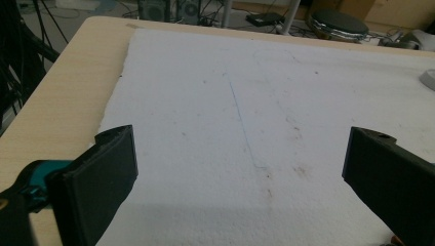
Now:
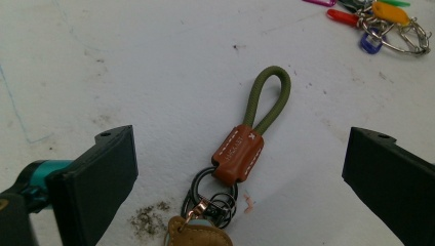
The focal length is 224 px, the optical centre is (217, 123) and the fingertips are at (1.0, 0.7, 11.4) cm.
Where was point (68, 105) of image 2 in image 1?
[277, 151]
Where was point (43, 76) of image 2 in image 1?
[262, 126]
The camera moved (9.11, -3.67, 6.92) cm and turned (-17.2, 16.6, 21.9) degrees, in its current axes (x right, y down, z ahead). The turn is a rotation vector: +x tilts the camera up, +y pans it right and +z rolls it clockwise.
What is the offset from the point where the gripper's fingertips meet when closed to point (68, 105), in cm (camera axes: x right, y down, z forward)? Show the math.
Same point in image 1: (277, 151)
Lens distortion: small
Without the rotation = (277, 151) rotated by (17.2, -16.6, -21.9) degrees = (205, 73)
Parallax in x = 205 - 68 = 137 px
Pixels from centre = 205 - 217 = -12 px
Depth = (focal length × move right - pixels from centre × move ahead) / parallax = (224 × 9.11 - (-12) × 6.92) / 137 = (2040.64 - (-83.04)) / 137 = 2123.68 / 137 = 15.5 cm
Right of the camera ≈ -10.5 cm
Down from the camera ≈ -1.3 cm
Offset = (right, down, depth) - fingertips = (-10.5, -1.3, 15.5) - (1.0, 0.7, 11.4) = (-11.5, -2.0, 4.1) cm
Between the fingers? no
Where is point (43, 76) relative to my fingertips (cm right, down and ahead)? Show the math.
Same point in image 1: (262, 126)
Lens distortion: small
Without the rotation = (262, 126) rotated by (17.2, -16.6, -21.9) degrees = (183, 53)
Parallax in x = 183 - 43 = 140 px
Pixels from centre = 183 - 217 = -34 px
Depth = (focal length × move right - pixels from centre × move ahead) / parallax = (224 × 9.11 - (-34) × 6.92) / 140 = (2040.64 - (-235.28)) / 140 = 2275.92 / 140 = 16.3 cm
Right of the camera = (x - centre x) × depth / focal length = (43 - 217) × 16.3 / 224 = -12.7 cm
Down from the camera = (y - centre y) × depth / focal length = (76 - 123) × 16.3 / 224 = -3.4 cm
Offset = (right, down, depth) - fingertips = (-12.7, -3.4, 16.3) - (1.0, 0.7, 11.4) = (-13.7, -4.1, 4.9) cm
Between the fingers? no
